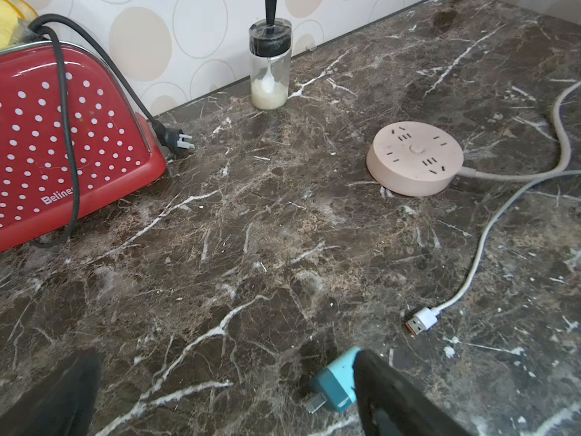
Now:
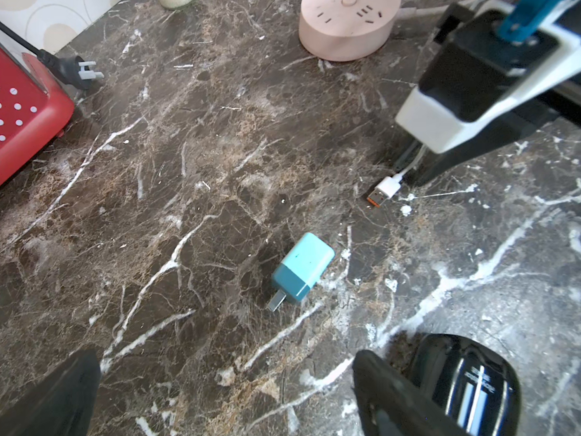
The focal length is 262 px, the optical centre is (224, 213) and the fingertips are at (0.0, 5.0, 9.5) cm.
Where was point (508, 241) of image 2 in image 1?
[553, 419]
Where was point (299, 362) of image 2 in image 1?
out of view
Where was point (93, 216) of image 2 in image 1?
[159, 263]
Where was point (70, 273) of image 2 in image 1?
[127, 308]
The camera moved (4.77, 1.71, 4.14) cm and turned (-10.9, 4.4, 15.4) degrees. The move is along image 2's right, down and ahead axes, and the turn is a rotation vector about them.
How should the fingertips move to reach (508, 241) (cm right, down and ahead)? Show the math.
Same point in image 1: (553, 419)
Lens distortion: small, but non-square pixels can throw off triangulation
Estimated depth ~ 20.6 cm
Right of the camera = (x - centre x) * depth / focal length = (508 - 224) * 20.6 / 262 = 22.3 cm
Down from the camera = (y - centre y) * depth / focal length = (241 - 213) * 20.6 / 262 = 2.2 cm
Offset = (right, down, depth) - fingertips = (22.3, 2.2, 20.6) - (0.0, 5.0, 9.5) = (22.3, -2.8, 11.1) cm
If I closed now, would that point be between the fingertips? no
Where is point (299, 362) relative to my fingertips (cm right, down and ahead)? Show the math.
Same point in image 1: out of view, so can't triangulate
Estimated depth ~ 20.6 cm
Right of the camera ~ 5.9 cm
Down from the camera ~ 11.0 cm
Offset = (right, down, depth) - fingertips = (5.9, 11.0, 20.6) - (0.0, 5.0, 9.5) = (5.9, 6.0, 11.1) cm
If I closed now, would that point be between the fingertips? no
